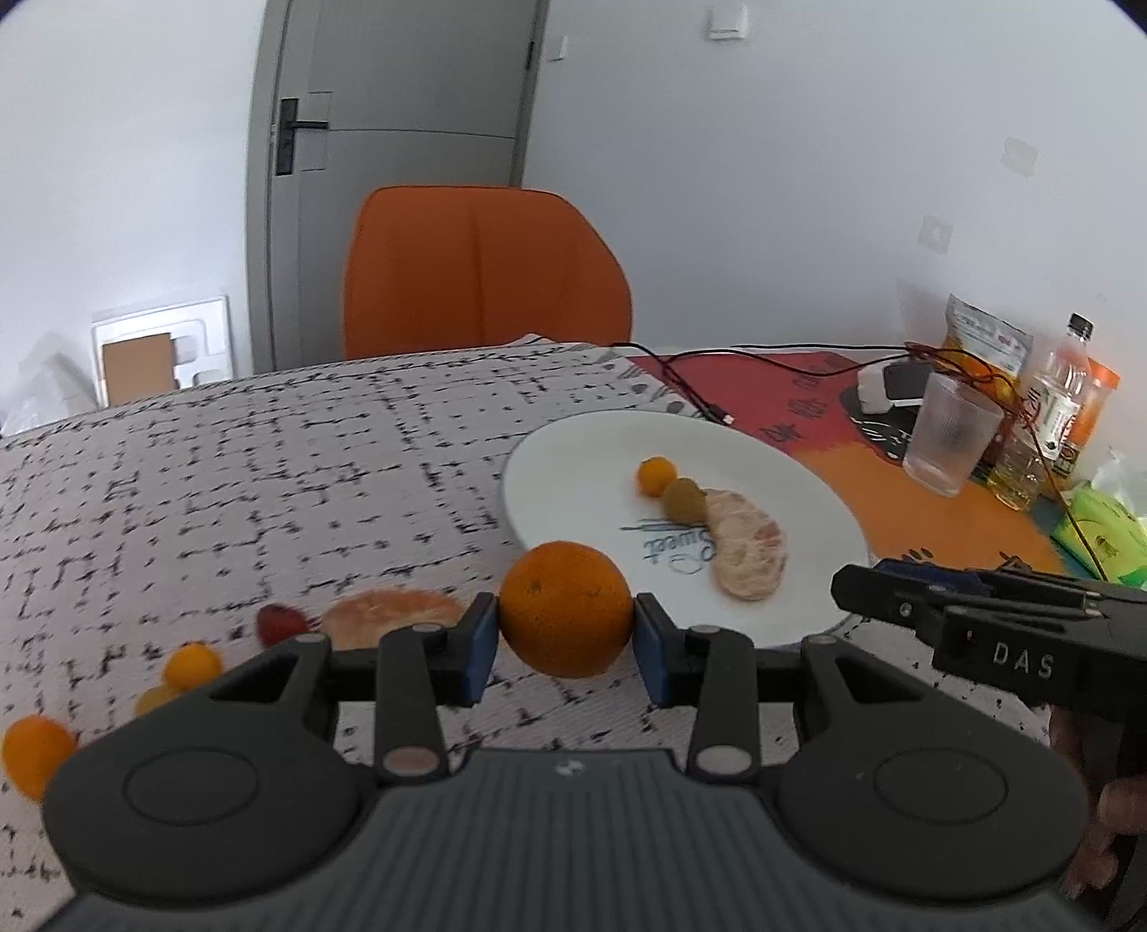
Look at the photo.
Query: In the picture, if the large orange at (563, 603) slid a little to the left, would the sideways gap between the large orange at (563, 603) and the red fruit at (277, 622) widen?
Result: No
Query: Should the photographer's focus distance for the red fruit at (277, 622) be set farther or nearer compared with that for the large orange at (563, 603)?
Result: Farther
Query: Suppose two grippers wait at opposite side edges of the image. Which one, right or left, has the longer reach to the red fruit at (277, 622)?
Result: Right
